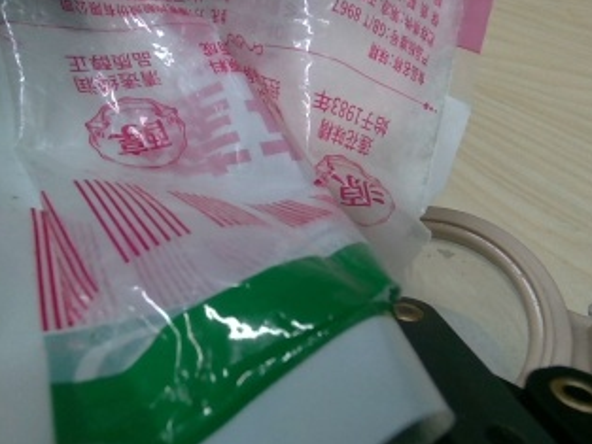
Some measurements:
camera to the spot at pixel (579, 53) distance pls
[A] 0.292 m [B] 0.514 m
[A]
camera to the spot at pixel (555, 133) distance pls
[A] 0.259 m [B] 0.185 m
[A]
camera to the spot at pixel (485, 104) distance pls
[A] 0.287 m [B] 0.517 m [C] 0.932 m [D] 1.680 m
[A]
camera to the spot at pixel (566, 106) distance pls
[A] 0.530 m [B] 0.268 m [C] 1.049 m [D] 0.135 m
[B]
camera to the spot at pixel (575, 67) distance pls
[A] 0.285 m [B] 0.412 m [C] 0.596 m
[A]
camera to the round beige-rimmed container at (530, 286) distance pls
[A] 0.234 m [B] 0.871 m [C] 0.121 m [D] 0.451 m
[C]
